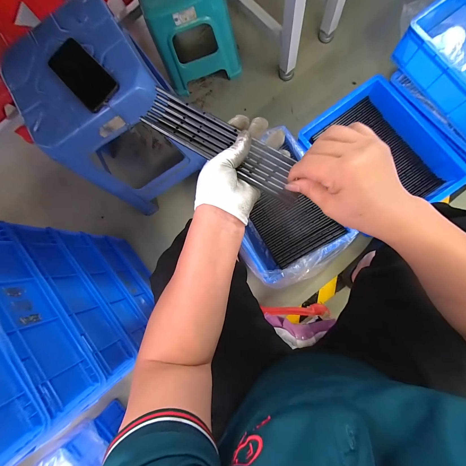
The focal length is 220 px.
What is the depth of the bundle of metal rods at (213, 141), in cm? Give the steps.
Edges: (147, 111), (296, 195)
Actual span across the line of sight ≈ 22.4 cm
Span in pixels = √((296 - 147)² + (195 - 111)²) = 171 px
Depth = focal length · actual span / span in pixels = 220 · 22.4 / 171 = 28.8 cm
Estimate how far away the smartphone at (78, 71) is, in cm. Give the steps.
Edges: (56, 49), (108, 101)
Actual span across the line of sight ≈ 13.5 cm
Span in pixels = √((108 - 56)² + (101 - 49)²) = 74 px
Depth = focal length · actual span / span in pixels = 220 · 13.5 / 74 = 40.1 cm
